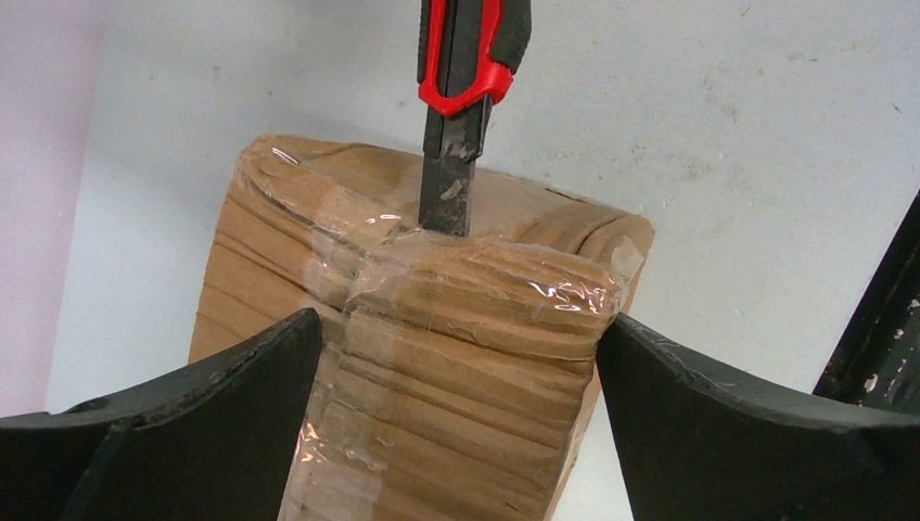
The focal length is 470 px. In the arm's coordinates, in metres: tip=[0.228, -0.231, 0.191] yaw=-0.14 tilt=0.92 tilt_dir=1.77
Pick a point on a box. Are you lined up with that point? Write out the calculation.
Box: pixel (477, 326)
Spot straight below the gripper: (455, 316)
Error right in the image ≈ 0.016 m
Error up in the image ≈ 0.001 m
Image right, in the arm's axes = (cos(yaw), sin(yaw)) = (cos(-0.14), sin(-0.14)) = (0.990, -0.140)
Image up, in the arm's axes = (-sin(yaw), cos(yaw)) = (0.140, 0.990)
Move = error right × image right + error up × image up = 0.016 × (0.990, -0.140) + 0.001 × (0.140, 0.990) = (0.016, -0.001) m
Goal = tip + move = (0.228, -0.231) + (0.016, -0.001) = (0.244, -0.232) m
Length of the move = √(0.016² + (-0.001)²) = 0.016 m
Lined up (within 0.02 m)? 0.016 < 0.02, so yes
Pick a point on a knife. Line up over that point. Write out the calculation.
Knife: pixel (467, 54)
Spot straight below the gripper: (455, 316)
Error right in the image ≈ 0.011 m
Error up in the image ≈ 0.075 m
Image right, in the arm's axes = (cos(yaw), sin(yaw)) = (cos(-0.14), sin(-0.14)) = (0.990, -0.140)
Image up, in the arm's axes = (-sin(yaw), cos(yaw)) = (0.140, 0.990)
Move = error right × image right + error up × image up = 0.011 × (0.990, -0.140) + 0.075 × (0.140, 0.990) = (0.021, 0.073) m
Goal = tip + move = (0.228, -0.231) + (0.021, 0.073) = (0.249, -0.158) m
Length of the move = √(0.021² + 0.073²) = 0.076 m
Lined up to begin with (within 0.02 m)? 0.076 ≥ 0.02, so no
